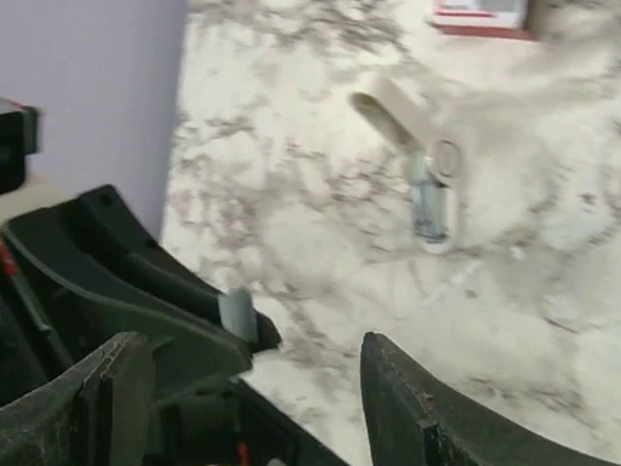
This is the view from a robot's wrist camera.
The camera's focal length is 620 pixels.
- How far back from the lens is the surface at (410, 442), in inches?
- 3.5 in
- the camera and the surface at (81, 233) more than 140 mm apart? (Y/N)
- Y
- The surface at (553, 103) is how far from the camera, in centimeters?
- 32.2 cm
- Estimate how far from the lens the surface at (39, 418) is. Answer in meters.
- 0.088 m
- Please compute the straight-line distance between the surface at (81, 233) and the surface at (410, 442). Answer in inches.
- 9.1 in
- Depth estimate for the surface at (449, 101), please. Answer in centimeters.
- 37.8 cm
